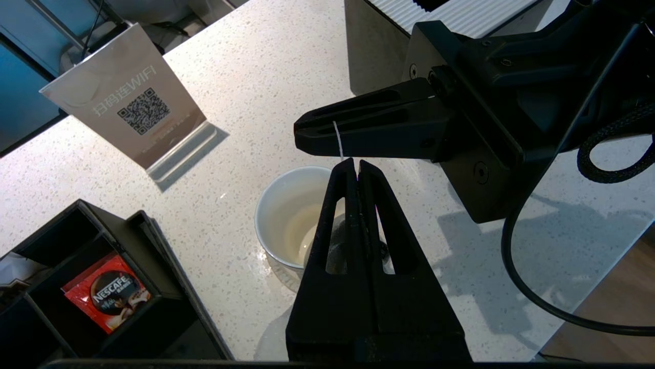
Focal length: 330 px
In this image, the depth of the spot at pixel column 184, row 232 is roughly 383 mm.
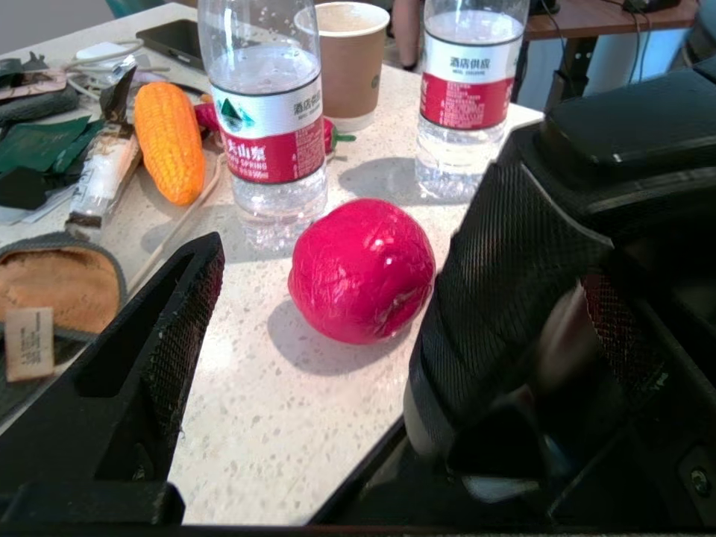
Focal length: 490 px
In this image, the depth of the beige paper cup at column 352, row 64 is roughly 405 mm.
